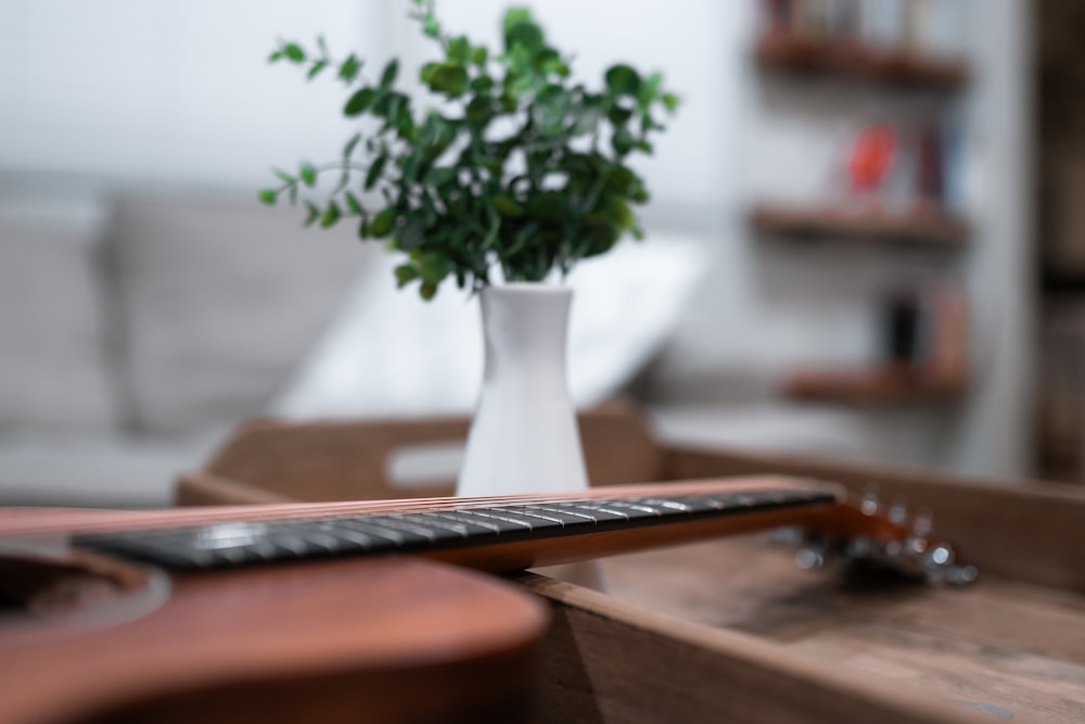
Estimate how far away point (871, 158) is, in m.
2.84
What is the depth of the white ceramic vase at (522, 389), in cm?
64.8
